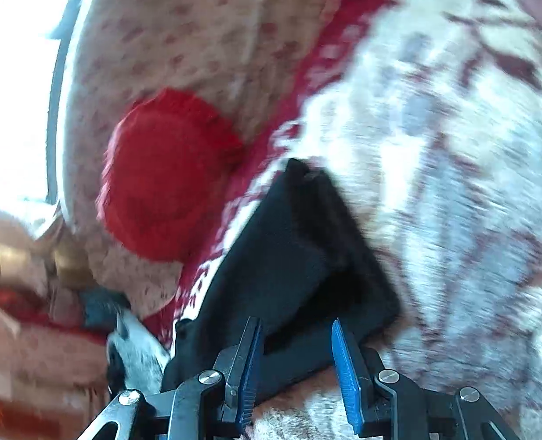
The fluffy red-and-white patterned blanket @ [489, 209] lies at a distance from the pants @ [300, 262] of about ten centimetres.
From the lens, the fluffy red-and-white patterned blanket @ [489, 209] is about eight centimetres away.
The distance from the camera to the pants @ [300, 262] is fifteen centimetres.
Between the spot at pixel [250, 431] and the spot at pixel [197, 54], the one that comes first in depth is the spot at pixel [250, 431].
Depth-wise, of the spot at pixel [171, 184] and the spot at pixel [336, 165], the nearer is the spot at pixel [336, 165].
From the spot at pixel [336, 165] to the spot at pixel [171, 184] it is thirty-eight centimetres.
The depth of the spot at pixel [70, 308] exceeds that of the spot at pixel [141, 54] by fifty-three centimetres.
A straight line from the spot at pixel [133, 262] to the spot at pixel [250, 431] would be seventy-seven centimetres long.
